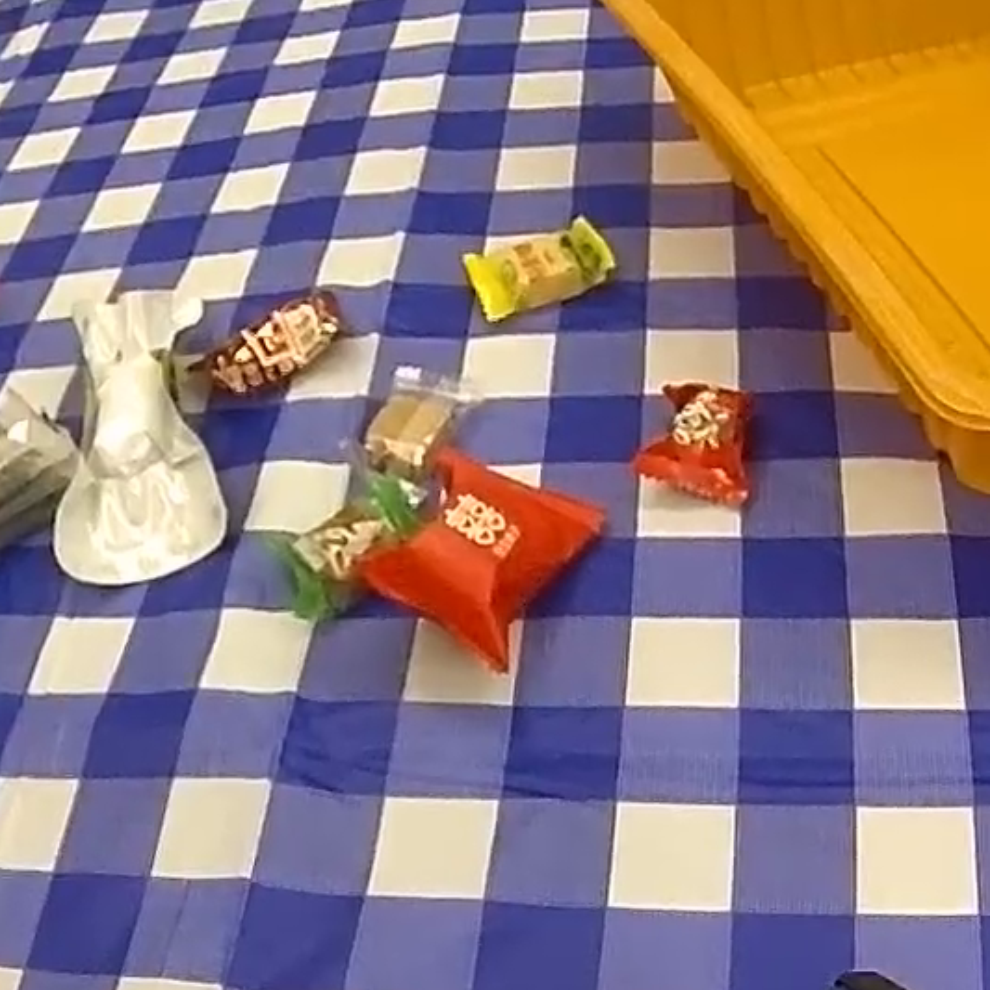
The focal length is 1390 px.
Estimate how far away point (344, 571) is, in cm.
37.5
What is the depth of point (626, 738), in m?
0.338
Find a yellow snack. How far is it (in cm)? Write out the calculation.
Position in the image: (522, 273)
Endpoints: (476, 291), (608, 247)
Apparent span = √((608 - 476)² + (291 - 247)²) = 139 px
Actual span ≈ 4.6 cm
Distance from the camera = focal length × actual span / apparent span = 1390 × 4.6 / 139 = 46.0 cm
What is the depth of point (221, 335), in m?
0.464
